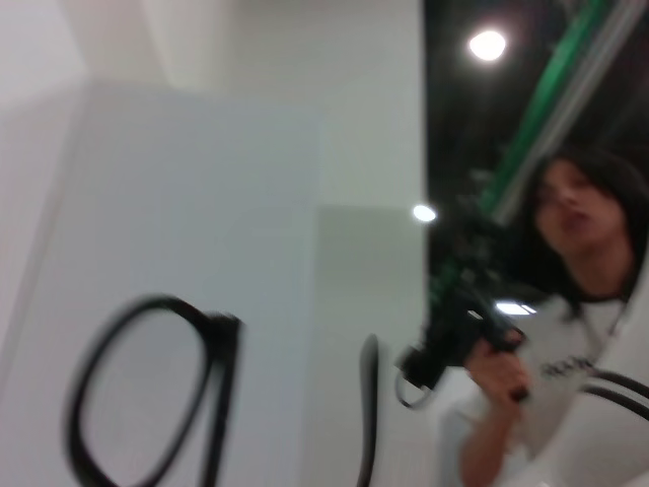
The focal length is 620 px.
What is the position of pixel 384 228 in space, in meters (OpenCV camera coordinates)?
(0.227, -0.059, 2.083)

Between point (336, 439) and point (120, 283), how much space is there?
1053 mm

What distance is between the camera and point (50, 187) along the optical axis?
2.991ft

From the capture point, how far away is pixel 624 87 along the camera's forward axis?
3.699 metres

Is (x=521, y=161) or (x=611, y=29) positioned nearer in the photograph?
(x=611, y=29)

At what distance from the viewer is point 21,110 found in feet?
2.692

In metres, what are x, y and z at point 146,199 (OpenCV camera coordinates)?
(-0.260, -0.071, 0.942)

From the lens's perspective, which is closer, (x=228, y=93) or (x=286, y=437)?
(x=286, y=437)

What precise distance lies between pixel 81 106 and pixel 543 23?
11.510ft

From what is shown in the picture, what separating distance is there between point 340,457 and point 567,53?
2.378 m

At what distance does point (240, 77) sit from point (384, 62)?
0.565 m

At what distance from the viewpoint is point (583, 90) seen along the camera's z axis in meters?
3.140

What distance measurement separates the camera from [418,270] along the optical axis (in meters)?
2.022

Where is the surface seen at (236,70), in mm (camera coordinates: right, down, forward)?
(-309, -671, 2367)

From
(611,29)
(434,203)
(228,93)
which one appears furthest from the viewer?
(434,203)

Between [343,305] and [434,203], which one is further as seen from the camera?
[434,203]

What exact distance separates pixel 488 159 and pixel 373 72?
2.859 metres

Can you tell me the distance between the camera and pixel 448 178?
5.336m

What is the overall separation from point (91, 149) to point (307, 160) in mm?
339

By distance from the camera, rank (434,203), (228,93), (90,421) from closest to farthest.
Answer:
(90,421) → (228,93) → (434,203)

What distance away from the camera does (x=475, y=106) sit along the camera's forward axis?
178.83 inches

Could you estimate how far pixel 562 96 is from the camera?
3.244 m

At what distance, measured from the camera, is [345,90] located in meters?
2.350
